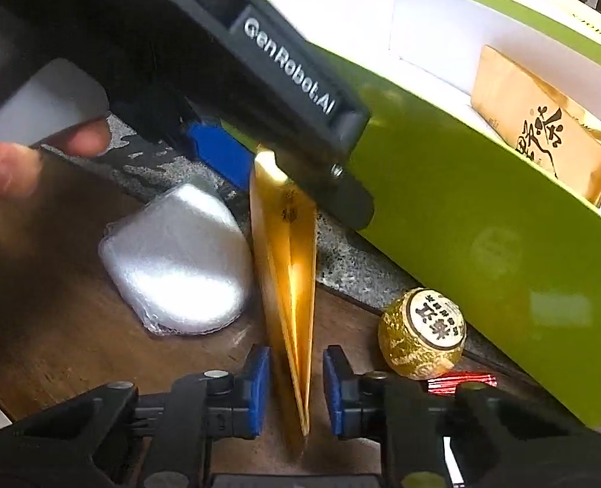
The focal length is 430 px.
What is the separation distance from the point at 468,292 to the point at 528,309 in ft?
0.105

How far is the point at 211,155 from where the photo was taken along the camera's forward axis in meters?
0.203

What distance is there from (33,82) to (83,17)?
0.025 m

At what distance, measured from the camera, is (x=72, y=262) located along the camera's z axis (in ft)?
0.763

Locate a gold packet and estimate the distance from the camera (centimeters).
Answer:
(285, 277), 16.7 centimeters

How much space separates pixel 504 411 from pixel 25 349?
0.745 feet

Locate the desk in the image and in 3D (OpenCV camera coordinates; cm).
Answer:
(46, 313), at (-14.0, 3.8, 21.3)

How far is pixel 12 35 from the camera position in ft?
0.304

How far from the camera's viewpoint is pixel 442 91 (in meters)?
0.327

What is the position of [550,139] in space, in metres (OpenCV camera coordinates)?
(0.156, -0.065, 0.238)

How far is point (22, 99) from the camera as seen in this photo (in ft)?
0.339

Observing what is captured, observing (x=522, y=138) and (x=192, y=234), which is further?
(x=522, y=138)

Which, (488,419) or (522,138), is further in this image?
(522,138)

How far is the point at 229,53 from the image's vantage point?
0.303ft

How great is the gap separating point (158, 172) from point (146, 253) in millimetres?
96

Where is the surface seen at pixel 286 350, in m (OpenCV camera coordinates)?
(-0.004, 0.035, 0.143)

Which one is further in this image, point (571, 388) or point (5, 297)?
point (5, 297)

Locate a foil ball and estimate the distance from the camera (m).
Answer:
(421, 333), 0.170 m

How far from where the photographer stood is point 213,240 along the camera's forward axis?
7.89 inches

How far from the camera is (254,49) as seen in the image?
3.72 inches
